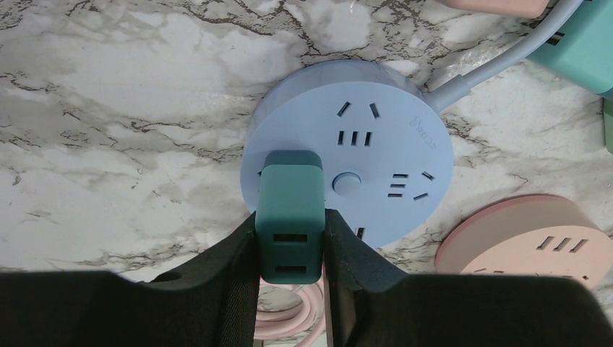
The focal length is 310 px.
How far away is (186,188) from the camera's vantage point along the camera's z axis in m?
0.194

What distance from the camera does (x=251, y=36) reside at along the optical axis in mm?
144

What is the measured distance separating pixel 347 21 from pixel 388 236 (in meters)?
0.117

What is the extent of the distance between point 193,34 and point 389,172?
113 millimetres

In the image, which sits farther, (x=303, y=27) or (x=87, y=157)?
(x=87, y=157)

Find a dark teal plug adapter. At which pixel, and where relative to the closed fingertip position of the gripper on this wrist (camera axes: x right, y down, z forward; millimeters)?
[290,217], offset (1, -4, -34)

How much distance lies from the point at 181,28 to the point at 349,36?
7.7 centimetres

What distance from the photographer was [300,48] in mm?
148

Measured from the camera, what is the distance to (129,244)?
222 mm

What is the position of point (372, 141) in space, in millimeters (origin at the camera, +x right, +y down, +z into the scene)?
(29, -17, 144)

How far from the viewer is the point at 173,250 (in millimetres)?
227

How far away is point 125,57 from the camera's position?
0.481ft

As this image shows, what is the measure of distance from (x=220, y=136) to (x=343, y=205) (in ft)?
0.253

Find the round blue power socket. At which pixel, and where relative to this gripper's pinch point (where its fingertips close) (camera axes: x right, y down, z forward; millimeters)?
(376, 155), offset (39, -29, 0)

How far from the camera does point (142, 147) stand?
17.6 cm

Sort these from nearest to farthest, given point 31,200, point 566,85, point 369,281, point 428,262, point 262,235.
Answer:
1. point 369,281
2. point 262,235
3. point 566,85
4. point 31,200
5. point 428,262

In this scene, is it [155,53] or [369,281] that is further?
[155,53]

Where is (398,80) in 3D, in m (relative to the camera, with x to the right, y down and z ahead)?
(0.040, -0.044, 0.141)

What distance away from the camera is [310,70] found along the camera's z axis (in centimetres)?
14.7
